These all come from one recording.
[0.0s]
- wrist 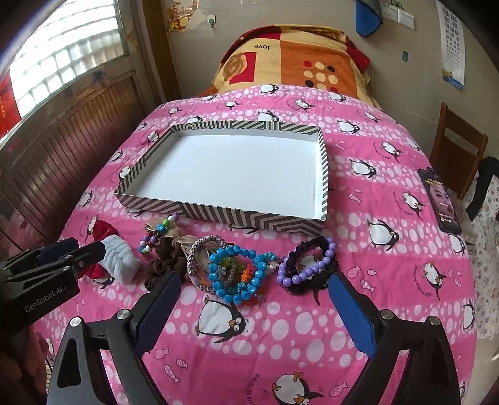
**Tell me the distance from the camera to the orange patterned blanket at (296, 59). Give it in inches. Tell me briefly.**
About 17.9 in.

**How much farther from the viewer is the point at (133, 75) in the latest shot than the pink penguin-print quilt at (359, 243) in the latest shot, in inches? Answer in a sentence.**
The gap is 10.1 in.

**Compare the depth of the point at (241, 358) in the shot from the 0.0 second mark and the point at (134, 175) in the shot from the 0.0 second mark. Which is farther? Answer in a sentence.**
The point at (134, 175) in the shot from the 0.0 second mark lies farther out.

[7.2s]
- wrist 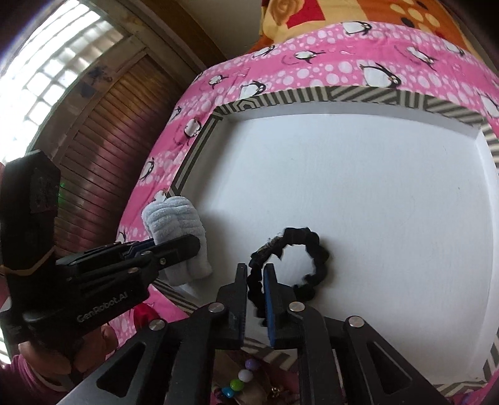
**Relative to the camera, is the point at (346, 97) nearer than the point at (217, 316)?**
no

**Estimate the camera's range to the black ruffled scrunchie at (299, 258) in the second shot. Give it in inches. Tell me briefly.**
Roughly 5.5 in from the viewpoint.

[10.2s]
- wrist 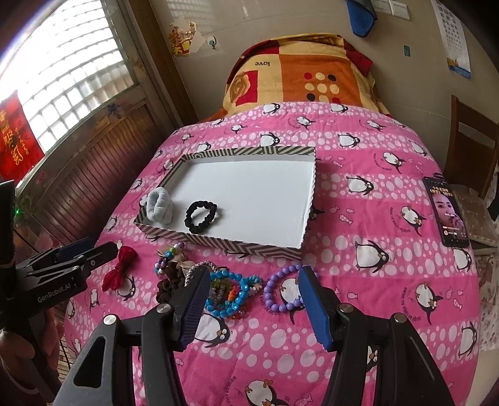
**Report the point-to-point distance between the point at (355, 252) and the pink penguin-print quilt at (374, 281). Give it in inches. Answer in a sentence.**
My estimate is 2.0 in.

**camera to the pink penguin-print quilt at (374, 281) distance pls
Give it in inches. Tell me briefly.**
Close to 8.1 in.

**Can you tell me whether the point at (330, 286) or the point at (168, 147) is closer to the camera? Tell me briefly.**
The point at (330, 286), I think.

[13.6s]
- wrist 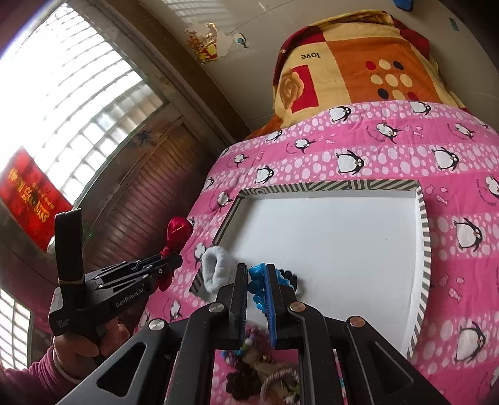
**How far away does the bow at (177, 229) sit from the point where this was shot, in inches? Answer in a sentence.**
Its depth is about 9.3 in.

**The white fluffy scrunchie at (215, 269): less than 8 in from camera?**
no

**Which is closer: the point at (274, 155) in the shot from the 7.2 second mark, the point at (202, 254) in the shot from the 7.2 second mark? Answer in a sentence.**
It looks like the point at (202, 254) in the shot from the 7.2 second mark is nearer.

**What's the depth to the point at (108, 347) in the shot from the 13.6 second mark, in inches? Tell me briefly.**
About 4.8 in from the camera.

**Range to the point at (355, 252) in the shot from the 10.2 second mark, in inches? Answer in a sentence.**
I'd say 9.4 in.

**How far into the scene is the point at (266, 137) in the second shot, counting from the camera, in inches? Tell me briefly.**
Estimated at 7.9 in.

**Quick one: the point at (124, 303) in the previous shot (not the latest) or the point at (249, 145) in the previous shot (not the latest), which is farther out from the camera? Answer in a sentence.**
I'd go with the point at (249, 145) in the previous shot (not the latest).

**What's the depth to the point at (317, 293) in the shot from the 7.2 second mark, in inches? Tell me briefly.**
Looks like 4.9 in.

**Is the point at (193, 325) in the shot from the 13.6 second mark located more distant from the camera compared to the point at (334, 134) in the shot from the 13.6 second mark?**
no

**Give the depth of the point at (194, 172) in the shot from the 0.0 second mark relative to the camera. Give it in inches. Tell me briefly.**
About 12.8 in.

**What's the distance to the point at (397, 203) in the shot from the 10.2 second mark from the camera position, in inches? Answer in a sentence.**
The camera is 10.4 in from the point at (397, 203) in the shot from the 10.2 second mark.

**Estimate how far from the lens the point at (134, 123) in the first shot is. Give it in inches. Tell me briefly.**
23.7 in or so.

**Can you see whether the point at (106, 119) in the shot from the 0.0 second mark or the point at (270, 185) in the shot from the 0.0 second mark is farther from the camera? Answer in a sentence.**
I think the point at (106, 119) in the shot from the 0.0 second mark.

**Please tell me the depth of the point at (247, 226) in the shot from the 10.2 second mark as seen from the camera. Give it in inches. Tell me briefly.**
12.3 in or so.

